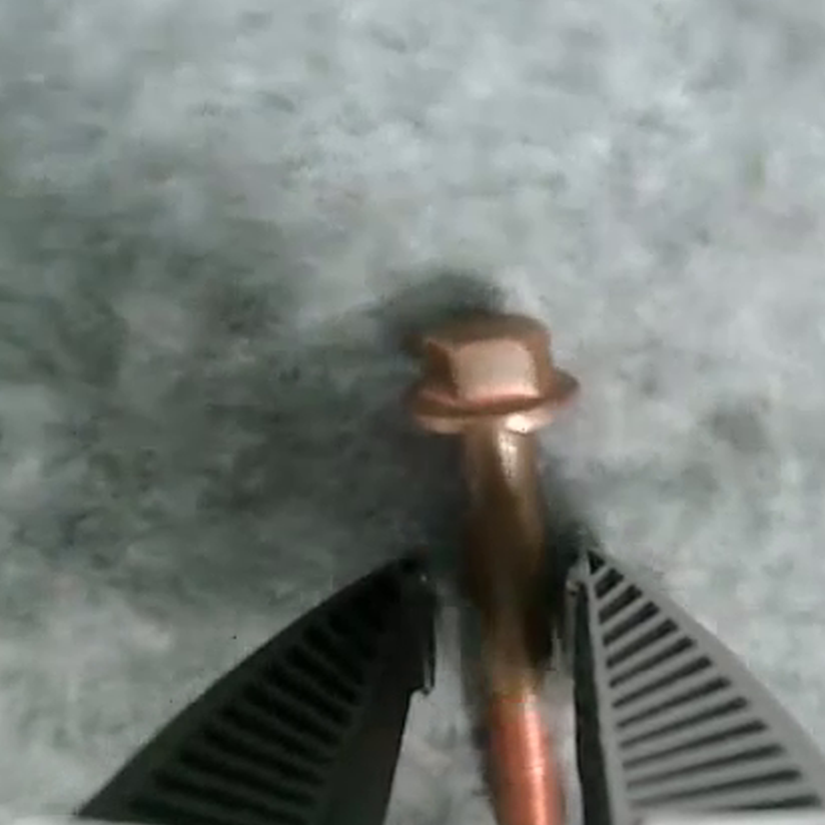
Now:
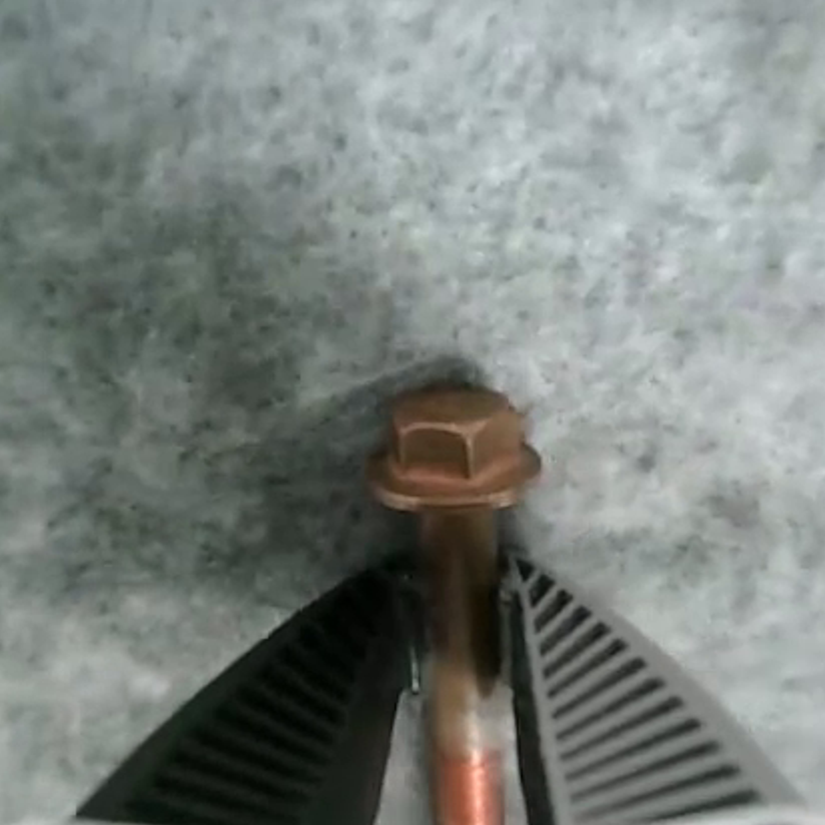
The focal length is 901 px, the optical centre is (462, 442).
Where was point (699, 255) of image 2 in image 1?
[683, 166]
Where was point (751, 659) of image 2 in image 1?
[764, 587]
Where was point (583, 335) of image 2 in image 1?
[577, 254]
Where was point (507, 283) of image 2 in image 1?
[496, 200]
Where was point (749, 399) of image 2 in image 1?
[744, 312]
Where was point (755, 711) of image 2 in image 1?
[772, 643]
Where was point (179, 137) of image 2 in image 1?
[167, 65]
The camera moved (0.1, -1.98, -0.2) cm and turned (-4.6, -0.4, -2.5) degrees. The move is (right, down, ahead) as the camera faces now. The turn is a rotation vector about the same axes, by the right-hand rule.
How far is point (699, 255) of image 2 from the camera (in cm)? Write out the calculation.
Match in image 1: (683, 166)
Lens distortion: small
Corrected for the turn = (683, 166) rotated by (4.6, 0.4, 2.5) degrees = (710, 95)
Shift in y = 95 - 255 = -160 px
Pixels from centre = 95 - 442 = -347 px
Depth = (focal length · move down - pixels from centre · move ahead) / shift = (901 · (-1.98) - (-347) · (-0.2)) / (-160) = (-1783.98 - 69.4) / (-160) = -1853.38 / (-160) = 11.6 cm
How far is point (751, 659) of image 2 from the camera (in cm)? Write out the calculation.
Match in image 1: (764, 587)
Lens distortion: small
Corrected for the turn = (764, 587) rotated by (4.6, 0.4, 2.5) degrees = (763, 527)
Shift in y = 527 - 659 = -132 px
Pixels from centre = 527 - 442 = 85 px
Depth = (focal length · move down - pixels from centre · move ahead) / shift = (901 · (-1.98) - 85 · (-0.2)) / (-132) = (-1783.98 - (-17)) / (-132) = -1766.98 / (-132) = 13.4 cm
